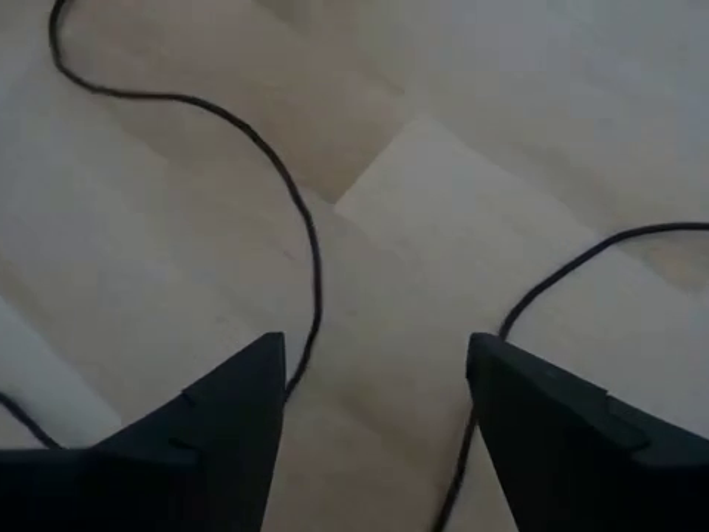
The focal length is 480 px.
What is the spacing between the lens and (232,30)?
16.5 cm

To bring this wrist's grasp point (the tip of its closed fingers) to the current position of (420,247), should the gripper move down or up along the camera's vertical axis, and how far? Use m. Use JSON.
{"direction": "up", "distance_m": 0.024}

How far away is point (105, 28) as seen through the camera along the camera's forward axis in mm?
166

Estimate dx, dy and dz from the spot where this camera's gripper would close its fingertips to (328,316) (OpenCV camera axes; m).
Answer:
(-0.015, -0.004, 0.028)

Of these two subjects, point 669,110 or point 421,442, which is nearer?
point 421,442

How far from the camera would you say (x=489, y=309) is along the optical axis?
0.137m

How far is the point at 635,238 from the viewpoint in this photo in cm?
14.2

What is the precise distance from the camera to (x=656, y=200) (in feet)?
0.476

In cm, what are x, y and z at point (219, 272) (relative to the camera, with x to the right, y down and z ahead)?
(-4.0, 0.2, 14.2)

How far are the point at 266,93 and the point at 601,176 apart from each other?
109 millimetres

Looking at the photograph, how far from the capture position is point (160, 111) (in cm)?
15.7

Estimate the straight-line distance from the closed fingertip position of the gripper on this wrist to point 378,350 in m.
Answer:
0.026

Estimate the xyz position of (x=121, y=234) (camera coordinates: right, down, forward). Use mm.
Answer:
(-72, -10, 146)

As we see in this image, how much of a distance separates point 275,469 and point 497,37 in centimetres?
15.2

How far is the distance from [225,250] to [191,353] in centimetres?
3.2

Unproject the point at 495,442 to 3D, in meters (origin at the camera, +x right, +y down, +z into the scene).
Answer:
(0.028, 0.035, 0.094)

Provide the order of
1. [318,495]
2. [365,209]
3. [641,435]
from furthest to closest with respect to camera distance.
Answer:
[365,209], [318,495], [641,435]

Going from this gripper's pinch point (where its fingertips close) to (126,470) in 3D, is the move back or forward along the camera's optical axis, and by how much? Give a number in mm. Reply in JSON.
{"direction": "back", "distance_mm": 71}

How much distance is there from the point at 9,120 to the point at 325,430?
14.6 centimetres

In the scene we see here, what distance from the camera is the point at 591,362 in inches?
5.22

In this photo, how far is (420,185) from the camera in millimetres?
148

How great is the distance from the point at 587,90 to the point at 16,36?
7.79 inches

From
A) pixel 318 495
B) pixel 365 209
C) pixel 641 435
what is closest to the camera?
pixel 641 435

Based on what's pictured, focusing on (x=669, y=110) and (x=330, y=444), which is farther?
(x=669, y=110)

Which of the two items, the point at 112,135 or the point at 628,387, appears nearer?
the point at 628,387

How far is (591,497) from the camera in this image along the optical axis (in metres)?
0.066

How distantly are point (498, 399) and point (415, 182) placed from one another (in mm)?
76
